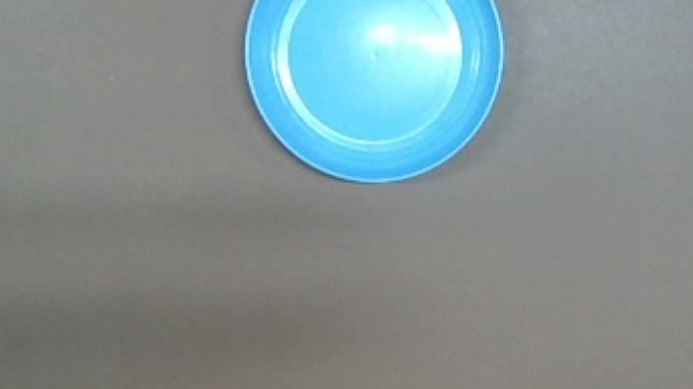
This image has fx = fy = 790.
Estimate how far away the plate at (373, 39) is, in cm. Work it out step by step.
Real span ≈ 19.9 cm
Edges: (246, 51), (503, 51)
Span in the image = 503 - 246 = 257 px
Distance = focal length × real span / span in the image = 790 × 19.9 / 257 = 61.2 cm
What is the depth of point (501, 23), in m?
0.62
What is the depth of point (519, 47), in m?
0.63
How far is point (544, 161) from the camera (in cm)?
63.9
